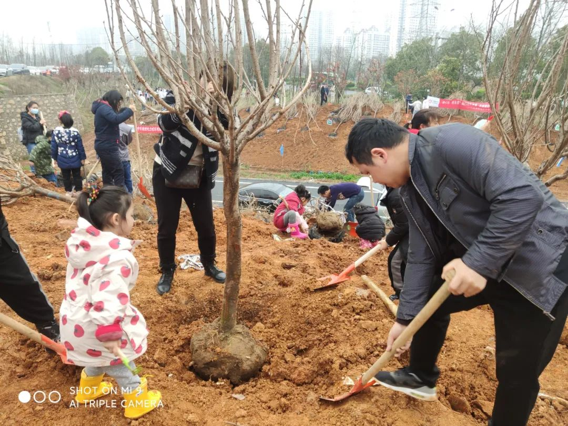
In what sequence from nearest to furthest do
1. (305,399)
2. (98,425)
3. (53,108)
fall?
1. (98,425)
2. (305,399)
3. (53,108)

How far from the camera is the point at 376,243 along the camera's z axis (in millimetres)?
5367

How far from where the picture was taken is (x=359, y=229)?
5500 millimetres

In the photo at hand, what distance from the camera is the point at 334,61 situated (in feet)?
86.9

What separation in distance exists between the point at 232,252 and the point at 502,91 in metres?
2.90

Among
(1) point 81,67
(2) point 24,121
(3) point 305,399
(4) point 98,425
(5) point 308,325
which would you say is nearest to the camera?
(4) point 98,425

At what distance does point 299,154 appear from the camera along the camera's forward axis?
1991 centimetres

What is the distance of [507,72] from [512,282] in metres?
2.37

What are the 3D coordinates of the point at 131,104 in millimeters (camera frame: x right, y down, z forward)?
(-1992, -1409, 5156)

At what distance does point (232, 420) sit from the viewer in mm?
2055

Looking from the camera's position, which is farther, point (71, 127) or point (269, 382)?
point (71, 127)

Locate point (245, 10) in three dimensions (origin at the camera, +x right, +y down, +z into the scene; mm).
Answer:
(-180, -954, 1865)

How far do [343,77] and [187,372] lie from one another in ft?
73.8

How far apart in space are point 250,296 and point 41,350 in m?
1.51

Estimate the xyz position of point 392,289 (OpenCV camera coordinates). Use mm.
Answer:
(1028, 724, 3744)

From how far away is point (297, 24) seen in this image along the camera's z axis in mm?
1932

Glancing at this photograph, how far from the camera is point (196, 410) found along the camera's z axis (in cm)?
211

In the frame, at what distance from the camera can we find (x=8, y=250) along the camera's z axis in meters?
2.18

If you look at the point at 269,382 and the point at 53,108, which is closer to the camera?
the point at 269,382

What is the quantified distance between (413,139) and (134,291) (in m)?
2.54

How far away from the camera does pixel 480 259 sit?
4.68 ft

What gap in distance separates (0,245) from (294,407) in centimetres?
183

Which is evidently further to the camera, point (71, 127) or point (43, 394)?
point (71, 127)
